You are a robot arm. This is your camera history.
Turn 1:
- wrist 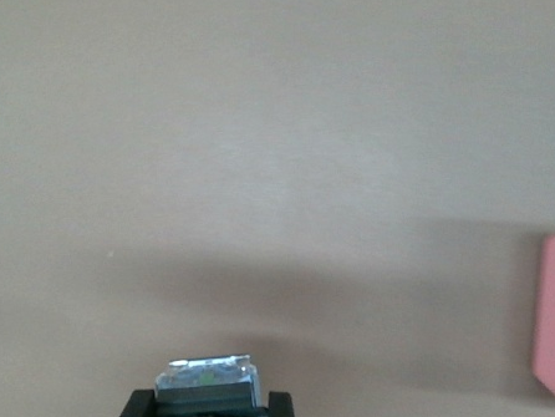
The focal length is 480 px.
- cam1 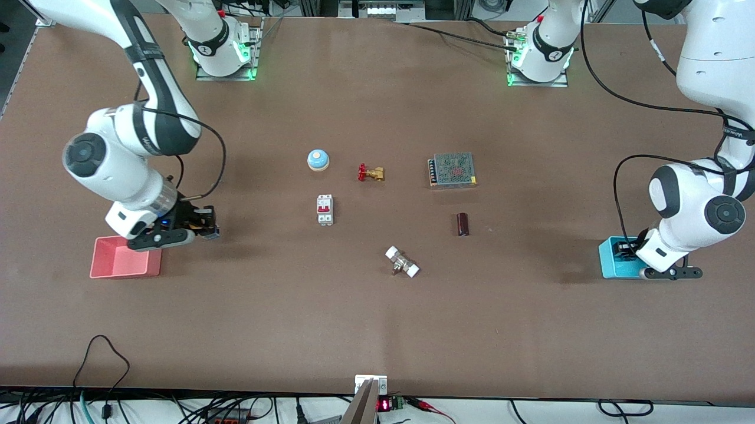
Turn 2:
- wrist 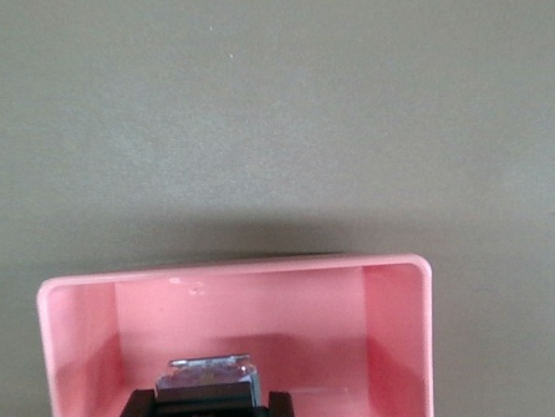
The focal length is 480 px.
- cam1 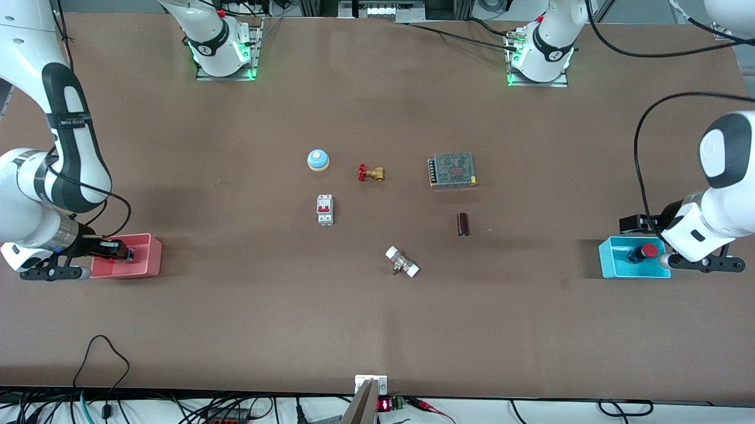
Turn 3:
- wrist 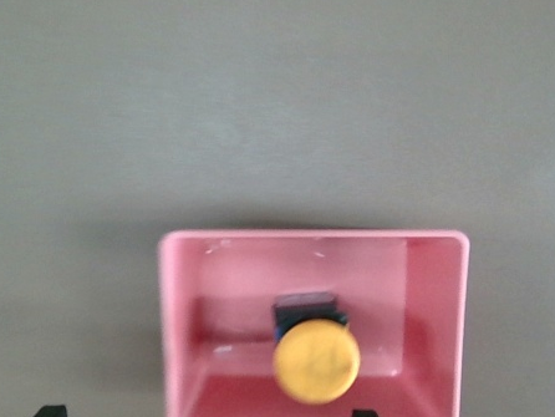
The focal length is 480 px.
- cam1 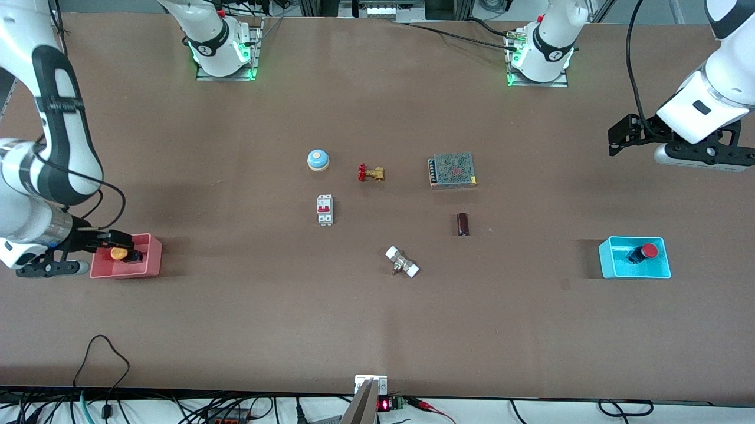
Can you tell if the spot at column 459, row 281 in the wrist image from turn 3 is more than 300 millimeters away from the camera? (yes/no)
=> No
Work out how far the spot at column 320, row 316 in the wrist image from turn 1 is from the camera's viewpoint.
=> 314 millimeters
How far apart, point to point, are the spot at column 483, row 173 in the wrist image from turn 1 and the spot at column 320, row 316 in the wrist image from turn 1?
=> 138 millimeters
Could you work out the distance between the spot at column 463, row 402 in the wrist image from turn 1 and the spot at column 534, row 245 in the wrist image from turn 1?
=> 111 millimeters
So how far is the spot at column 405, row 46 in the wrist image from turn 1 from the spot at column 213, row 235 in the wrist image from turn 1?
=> 172 millimeters
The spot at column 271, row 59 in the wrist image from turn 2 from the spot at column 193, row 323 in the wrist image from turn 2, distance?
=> 138 millimeters
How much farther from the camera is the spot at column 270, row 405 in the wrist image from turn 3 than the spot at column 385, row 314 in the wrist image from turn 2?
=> 48 millimeters
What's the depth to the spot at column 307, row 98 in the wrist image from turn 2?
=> 245 millimeters
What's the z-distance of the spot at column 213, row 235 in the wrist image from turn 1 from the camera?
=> 315 millimeters
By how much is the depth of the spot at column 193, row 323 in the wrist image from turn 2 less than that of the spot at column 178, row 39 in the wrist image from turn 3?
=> 47 millimeters
